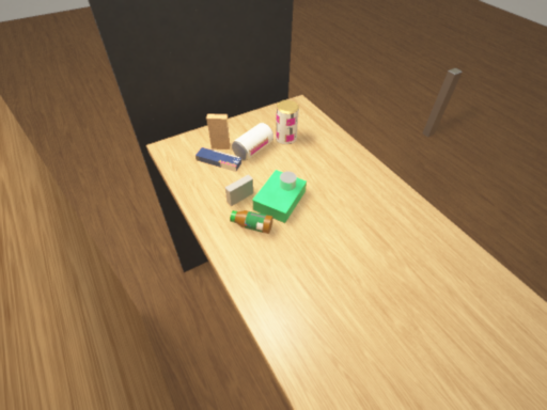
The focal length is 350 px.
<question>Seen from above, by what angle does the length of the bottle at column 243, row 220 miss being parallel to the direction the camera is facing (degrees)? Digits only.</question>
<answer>75</answer>
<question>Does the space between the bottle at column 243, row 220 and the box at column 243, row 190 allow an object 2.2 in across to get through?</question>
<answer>no</answer>
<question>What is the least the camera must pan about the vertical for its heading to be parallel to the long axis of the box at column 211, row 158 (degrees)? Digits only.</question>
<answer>70</answer>
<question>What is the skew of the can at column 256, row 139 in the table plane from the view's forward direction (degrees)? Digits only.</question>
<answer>39</answer>
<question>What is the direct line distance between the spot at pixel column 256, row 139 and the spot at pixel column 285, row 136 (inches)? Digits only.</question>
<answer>3.9</answer>
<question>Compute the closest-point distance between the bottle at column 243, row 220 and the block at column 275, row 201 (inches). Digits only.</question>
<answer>0.6</answer>
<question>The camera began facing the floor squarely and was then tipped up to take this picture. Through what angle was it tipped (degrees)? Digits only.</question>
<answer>41</answer>
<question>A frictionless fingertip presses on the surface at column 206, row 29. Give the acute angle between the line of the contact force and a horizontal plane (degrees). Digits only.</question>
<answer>0</answer>
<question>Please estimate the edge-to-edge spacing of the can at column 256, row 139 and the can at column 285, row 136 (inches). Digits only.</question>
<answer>0.7</answer>
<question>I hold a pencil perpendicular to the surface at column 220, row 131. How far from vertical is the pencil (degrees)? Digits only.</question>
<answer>90</answer>
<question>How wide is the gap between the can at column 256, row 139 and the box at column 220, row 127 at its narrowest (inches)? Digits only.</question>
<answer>0.9</answer>
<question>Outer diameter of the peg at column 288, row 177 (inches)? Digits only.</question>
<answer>1.7</answer>
